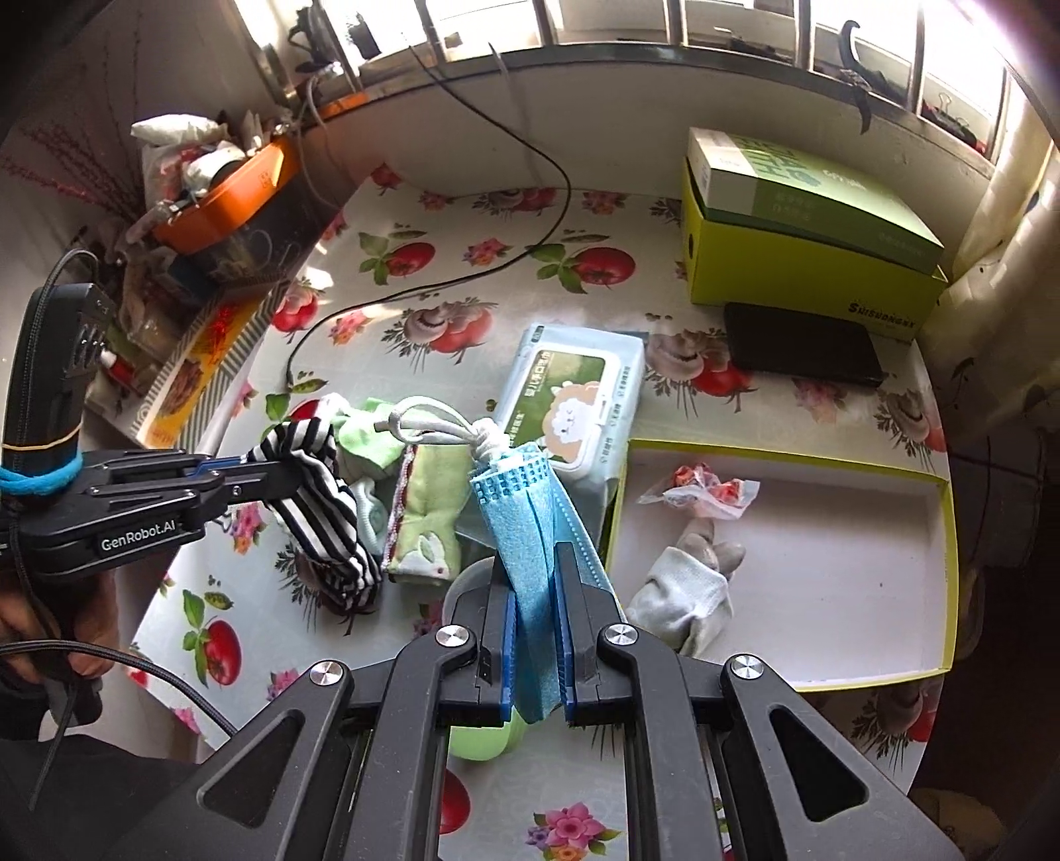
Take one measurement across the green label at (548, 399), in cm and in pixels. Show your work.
Real span: about 4.9 cm
Opposite edges: (522, 391), (595, 414)
Span in the image = sqrt((595 - 522)^2 + (414 - 391)^2) = 77 px
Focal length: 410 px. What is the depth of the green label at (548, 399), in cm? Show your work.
Depth = focal length * real span / span in the image = 410 * 4.9 / 77 = 26.1 cm
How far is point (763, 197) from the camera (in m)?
0.230
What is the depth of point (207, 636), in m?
0.290
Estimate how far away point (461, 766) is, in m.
0.216
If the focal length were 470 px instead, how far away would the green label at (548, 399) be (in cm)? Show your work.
Depth = focal length * real span / span in the image = 470 * 4.9 / 77 = 29.9 cm
